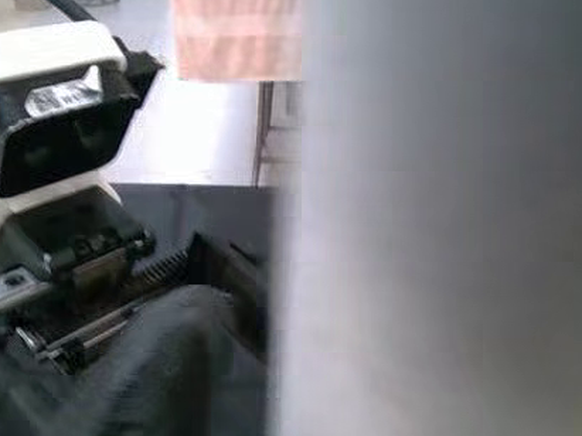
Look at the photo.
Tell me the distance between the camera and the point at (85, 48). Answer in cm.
Around 16 centimeters.
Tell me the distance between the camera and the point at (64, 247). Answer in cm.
Around 17 centimeters.
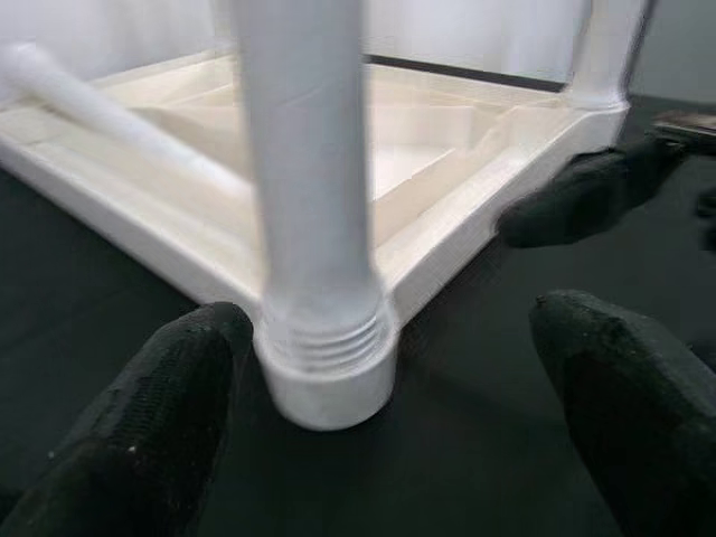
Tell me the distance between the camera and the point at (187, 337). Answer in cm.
Around 8 centimeters.
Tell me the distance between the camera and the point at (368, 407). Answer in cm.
Around 19 centimeters.
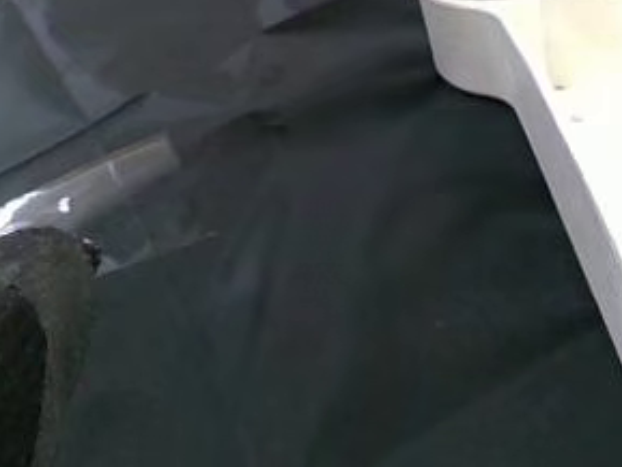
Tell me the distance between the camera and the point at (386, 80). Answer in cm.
Around 35 centimeters.
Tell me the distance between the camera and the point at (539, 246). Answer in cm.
Around 27 centimeters.
